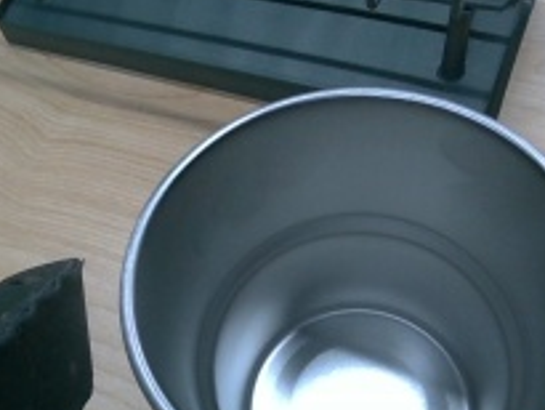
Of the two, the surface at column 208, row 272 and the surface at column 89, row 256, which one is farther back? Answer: the surface at column 89, row 256
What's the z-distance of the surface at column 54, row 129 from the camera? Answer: 248 mm
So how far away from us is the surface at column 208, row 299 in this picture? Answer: 107 mm
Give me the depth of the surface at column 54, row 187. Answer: 229 mm
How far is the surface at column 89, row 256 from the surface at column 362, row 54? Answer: 125 mm
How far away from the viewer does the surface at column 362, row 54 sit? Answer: 221 mm
